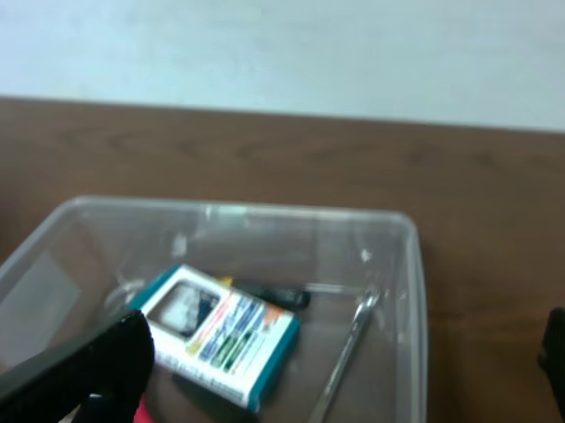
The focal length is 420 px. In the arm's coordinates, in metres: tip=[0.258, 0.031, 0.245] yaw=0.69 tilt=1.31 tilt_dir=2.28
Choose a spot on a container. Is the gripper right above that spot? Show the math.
Container: pixel (107, 242)
Spot straight below the gripper: below the picture
Offset right in the picture ≈ -0.229 m
Offset up in the picture ≈ 0.212 m
Picture right, in the arm's axes = (cos(yaw), sin(yaw)) = (cos(0.69), sin(0.69)) = (0.771, 0.637)
Picture up, in the arm's axes = (-sin(yaw), cos(yaw)) = (-0.637, 0.771)
Move = offset right · picture right + offset up · picture up = -0.229 · (0.771, 0.637) + 0.212 · (-0.637, 0.771) = (-0.312, 0.018) m
New position = tip + move = (0.258, 0.031) + (-0.312, 0.018) = (-0.054, 0.049) m
Length of the move = √((-0.312)² + 0.018²) = 0.313 m
Lined up (within 0.02 m)? 0.313 ≥ 0.02, so no
